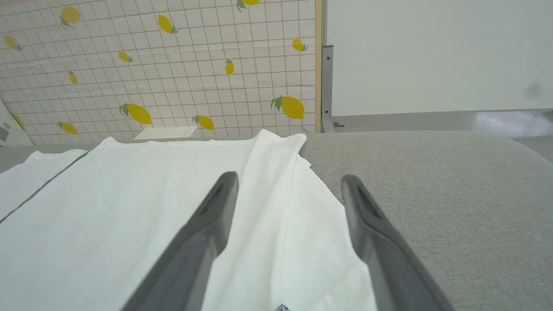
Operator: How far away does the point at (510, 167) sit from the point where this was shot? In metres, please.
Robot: approx. 0.330 m
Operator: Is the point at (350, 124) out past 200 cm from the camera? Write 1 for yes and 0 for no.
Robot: 0
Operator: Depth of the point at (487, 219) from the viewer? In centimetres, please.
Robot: approx. 25.6 cm
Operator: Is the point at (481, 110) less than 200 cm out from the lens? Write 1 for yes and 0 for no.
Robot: 1
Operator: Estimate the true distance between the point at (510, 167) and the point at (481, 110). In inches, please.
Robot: approx. 36.2 in
